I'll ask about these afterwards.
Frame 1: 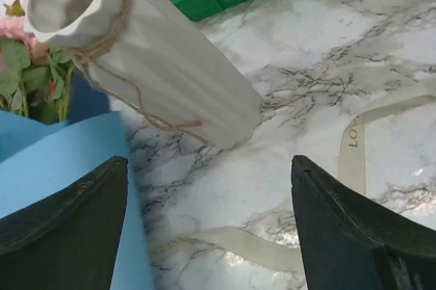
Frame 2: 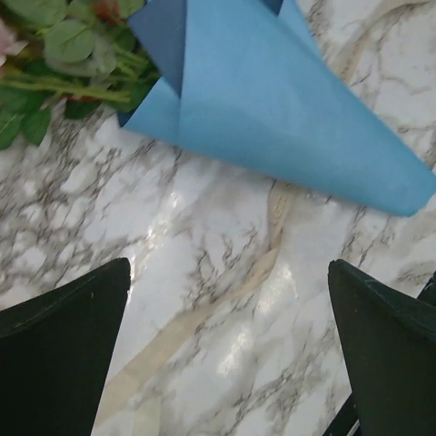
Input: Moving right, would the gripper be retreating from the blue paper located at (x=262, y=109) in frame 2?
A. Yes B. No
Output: B
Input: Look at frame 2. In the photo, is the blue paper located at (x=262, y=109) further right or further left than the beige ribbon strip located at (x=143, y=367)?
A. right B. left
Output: A
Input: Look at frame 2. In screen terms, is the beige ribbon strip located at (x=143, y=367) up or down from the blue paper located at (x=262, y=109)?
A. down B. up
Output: A
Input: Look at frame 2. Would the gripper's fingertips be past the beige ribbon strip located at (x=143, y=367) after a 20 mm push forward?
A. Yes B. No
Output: B
